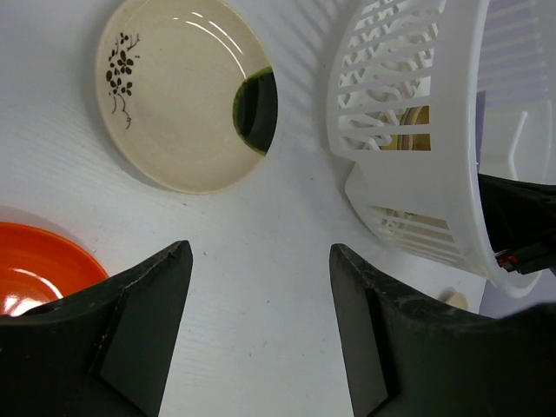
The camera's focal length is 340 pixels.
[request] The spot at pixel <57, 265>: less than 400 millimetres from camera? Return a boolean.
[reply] true
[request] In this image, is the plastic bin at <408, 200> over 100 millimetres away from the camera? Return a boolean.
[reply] true
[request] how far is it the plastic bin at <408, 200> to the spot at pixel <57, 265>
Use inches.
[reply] 11.4 inches
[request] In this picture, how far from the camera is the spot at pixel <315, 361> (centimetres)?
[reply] 40.9 centimetres
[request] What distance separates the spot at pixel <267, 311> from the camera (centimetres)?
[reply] 34.8 centimetres
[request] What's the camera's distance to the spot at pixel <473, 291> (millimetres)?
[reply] 751 millimetres
